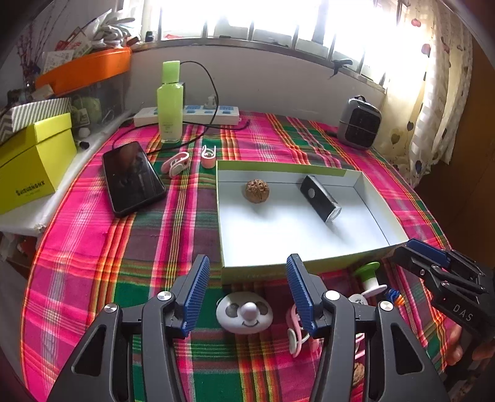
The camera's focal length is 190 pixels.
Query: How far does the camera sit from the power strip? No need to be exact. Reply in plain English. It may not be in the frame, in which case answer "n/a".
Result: The camera is 37 cm from the power strip.
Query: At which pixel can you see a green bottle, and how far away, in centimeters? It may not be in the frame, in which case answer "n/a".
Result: (x=169, y=102), 27 cm
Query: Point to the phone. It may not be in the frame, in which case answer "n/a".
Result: (x=133, y=178)
